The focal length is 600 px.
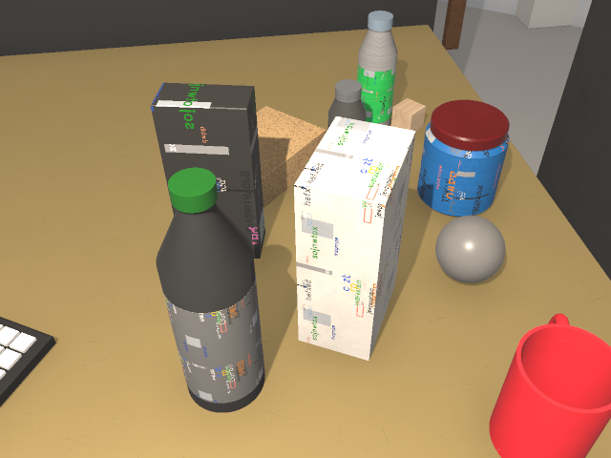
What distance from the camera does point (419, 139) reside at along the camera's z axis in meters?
0.789

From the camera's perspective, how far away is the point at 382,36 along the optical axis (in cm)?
72.0

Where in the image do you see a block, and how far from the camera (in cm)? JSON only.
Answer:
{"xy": [409, 114], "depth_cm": 77.8}

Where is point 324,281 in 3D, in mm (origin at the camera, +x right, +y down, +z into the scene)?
(15, 43, 483)

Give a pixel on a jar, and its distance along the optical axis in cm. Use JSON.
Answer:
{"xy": [463, 157], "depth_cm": 61.4}

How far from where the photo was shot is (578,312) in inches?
22.46

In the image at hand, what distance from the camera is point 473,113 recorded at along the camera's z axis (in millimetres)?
639

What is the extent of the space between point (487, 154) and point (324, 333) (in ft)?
0.840

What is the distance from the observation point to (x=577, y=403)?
1.545ft

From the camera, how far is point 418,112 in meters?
0.784

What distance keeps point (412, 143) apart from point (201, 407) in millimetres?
279

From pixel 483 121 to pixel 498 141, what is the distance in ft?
0.098

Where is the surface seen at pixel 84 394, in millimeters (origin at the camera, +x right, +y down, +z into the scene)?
(-189, 142, 510)

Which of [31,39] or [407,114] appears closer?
[407,114]

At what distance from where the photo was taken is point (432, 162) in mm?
642

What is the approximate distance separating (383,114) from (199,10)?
0.396 metres

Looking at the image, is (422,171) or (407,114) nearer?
(422,171)

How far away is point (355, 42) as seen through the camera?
3.294 ft

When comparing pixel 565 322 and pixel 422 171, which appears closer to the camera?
pixel 565 322
